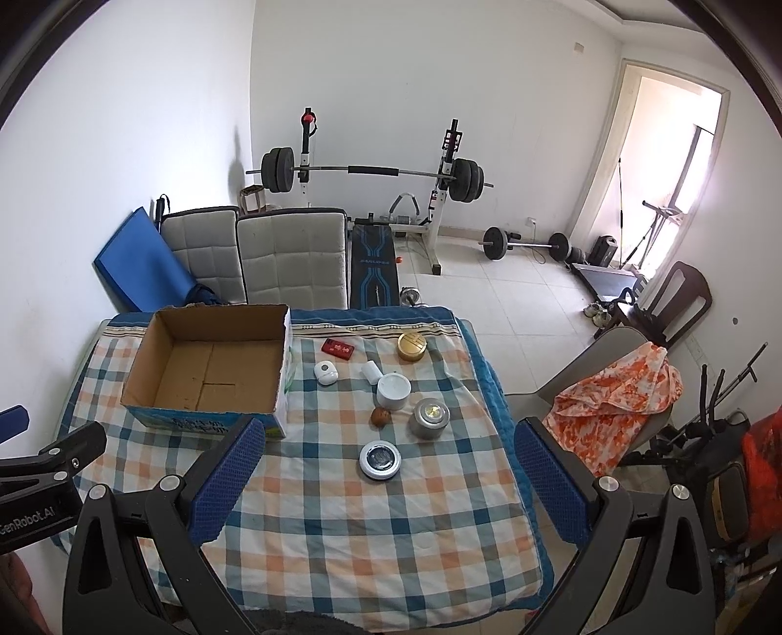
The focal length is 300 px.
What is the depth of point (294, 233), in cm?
96.1
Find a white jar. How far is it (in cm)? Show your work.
Pixel: (394, 390)
Edges: (386, 409), (398, 373)
Apparent size = √((398 − 386)² + (409 − 373)²) = 38 px
Physical size ≈ 6.6 cm
Depth = focal length × physical size ÷ apparent size = 300 × 6.6 ÷ 38 = 52.1 cm
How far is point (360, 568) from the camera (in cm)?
30.8
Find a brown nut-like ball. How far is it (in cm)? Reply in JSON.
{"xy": [380, 417], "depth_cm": 47.2}
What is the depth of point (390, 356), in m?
0.571
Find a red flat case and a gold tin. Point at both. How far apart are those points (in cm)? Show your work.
Red flat case: pixel (337, 349), depth ≈ 55.3 cm
Gold tin: pixel (411, 346), depth ≈ 58.0 cm
Offset across the image ≈ 13.9 cm
Depth offset = 58.0 − 55.3 = 2.7 cm
Distance = √(offset across the image² + depth offset²) = √(13.9² + 2.7²) = 14.2 cm
